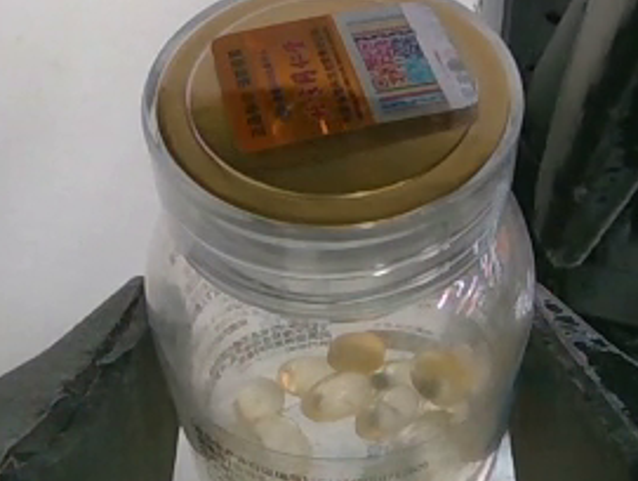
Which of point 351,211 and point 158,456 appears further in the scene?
point 158,456

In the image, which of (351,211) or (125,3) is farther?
(125,3)

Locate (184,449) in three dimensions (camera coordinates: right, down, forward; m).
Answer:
(-0.032, 0.049, 0.222)

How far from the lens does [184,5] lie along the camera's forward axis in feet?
0.972

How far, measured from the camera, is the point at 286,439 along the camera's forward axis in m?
0.121

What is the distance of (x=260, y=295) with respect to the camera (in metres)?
0.107

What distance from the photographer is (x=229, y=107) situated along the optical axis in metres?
0.100

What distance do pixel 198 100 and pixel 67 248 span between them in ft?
0.504

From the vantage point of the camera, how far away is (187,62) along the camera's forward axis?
10.4cm

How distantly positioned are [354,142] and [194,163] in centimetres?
1.7

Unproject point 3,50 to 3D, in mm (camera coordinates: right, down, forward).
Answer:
(-94, -57, 274)

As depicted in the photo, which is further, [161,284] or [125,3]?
[125,3]

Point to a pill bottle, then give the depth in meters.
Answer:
(335, 300), 0.106 meters

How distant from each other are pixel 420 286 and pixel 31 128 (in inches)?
7.23

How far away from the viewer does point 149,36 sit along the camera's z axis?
0.942ft

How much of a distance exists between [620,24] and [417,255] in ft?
0.129

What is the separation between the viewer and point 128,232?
0.820 ft

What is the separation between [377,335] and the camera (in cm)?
11.2
